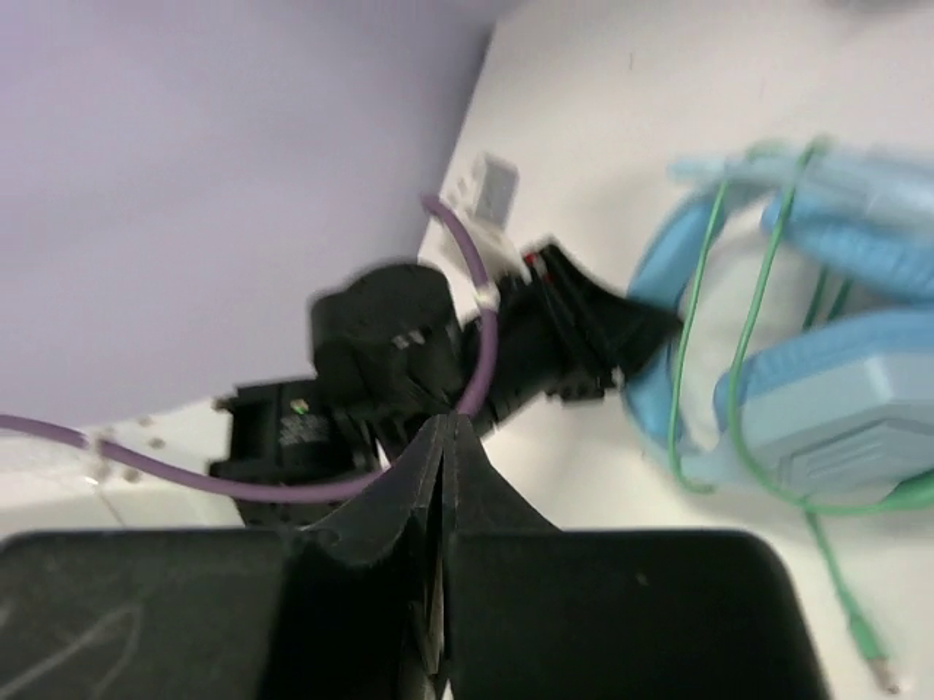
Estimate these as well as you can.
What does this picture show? A close view from above a dark gripper shows a purple cable at its fingertips, with blurry black items, a light blue object with a green cable wound around it, and a small white object on a pale surface behind.
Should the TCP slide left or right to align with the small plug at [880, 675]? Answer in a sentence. Pretty sure it's right.
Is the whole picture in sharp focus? No, the image is soft, and the objects in the background are blurry.
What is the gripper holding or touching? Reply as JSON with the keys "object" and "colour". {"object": "cable", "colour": "purple"}
